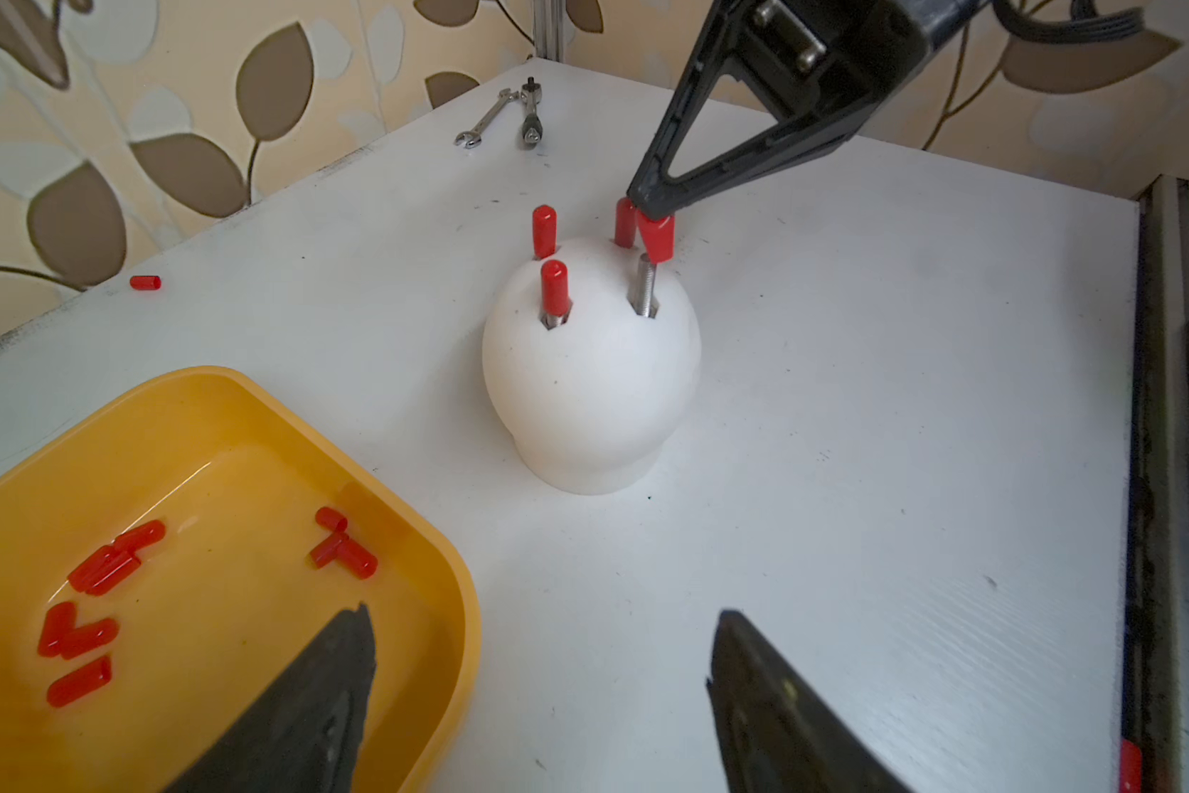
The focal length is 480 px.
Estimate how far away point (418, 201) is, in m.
0.491
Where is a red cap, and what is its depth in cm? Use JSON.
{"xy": [554, 269], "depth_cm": 19.8}
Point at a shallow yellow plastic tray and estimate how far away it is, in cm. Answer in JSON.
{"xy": [194, 453], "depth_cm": 28.6}
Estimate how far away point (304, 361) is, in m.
0.359
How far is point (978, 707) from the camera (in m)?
0.206
